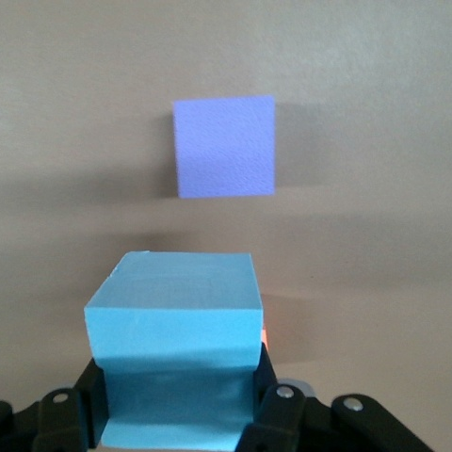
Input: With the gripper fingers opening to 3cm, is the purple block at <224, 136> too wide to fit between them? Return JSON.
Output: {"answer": true}
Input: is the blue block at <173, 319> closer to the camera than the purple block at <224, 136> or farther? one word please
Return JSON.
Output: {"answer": "closer"}
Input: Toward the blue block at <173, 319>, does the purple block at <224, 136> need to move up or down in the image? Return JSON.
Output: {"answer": "down"}
